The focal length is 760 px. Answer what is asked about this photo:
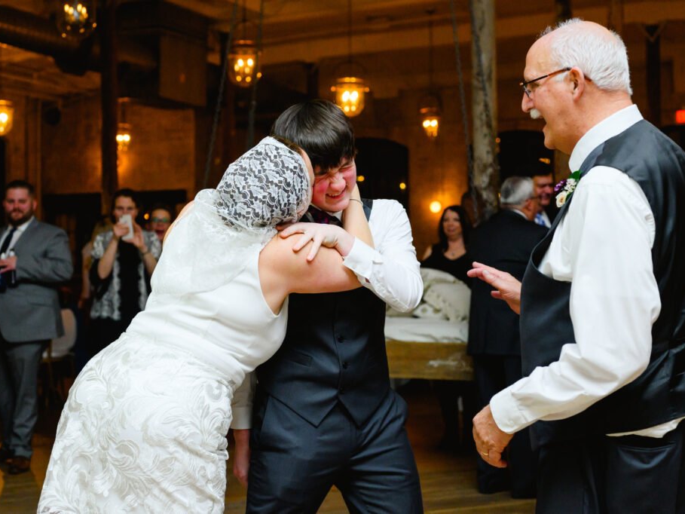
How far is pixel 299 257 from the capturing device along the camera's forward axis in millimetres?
1676

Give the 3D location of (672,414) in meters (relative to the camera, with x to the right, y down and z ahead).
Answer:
(0.64, 0.31, 1.47)

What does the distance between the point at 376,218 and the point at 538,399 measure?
2.39ft

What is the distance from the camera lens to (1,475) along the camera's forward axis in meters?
4.72

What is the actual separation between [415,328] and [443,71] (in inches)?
338

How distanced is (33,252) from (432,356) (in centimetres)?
267

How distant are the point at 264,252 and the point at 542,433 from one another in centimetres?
72

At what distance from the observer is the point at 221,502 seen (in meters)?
1.72

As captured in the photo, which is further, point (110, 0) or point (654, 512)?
point (110, 0)

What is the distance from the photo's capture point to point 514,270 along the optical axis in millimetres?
4218

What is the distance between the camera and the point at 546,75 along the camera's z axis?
5.25 feet

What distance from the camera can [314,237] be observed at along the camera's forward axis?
1.69 m

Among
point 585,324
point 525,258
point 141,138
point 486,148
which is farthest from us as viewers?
point 141,138

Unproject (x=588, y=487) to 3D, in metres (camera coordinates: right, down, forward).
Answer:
(0.51, 0.47, 1.55)

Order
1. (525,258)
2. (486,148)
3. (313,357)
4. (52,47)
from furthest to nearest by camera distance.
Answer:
(52,47) → (486,148) → (525,258) → (313,357)

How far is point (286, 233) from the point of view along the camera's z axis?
5.57ft

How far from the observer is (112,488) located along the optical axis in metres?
1.67

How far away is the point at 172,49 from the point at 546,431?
9.60 metres

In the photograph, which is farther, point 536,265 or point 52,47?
point 52,47

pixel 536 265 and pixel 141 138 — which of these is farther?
pixel 141 138

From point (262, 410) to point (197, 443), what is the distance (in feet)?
1.00

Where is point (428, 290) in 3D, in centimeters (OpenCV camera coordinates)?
(60, 23, 531)

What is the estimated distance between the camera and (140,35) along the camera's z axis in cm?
1019
